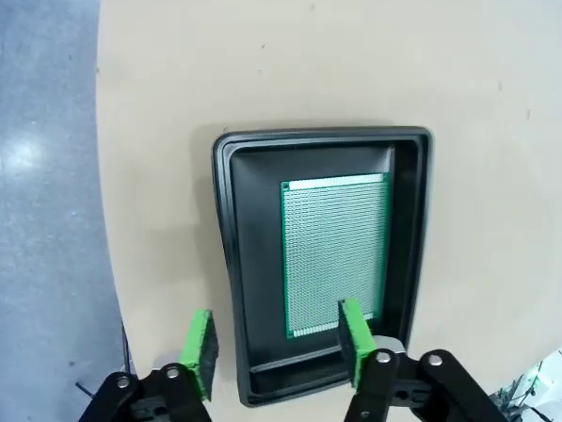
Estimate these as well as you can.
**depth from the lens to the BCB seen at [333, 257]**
0.239 meters

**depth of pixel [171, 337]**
0.217 meters

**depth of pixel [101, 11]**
0.153 meters

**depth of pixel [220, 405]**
0.246 meters

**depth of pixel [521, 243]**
0.316 meters

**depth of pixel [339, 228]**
0.234 meters

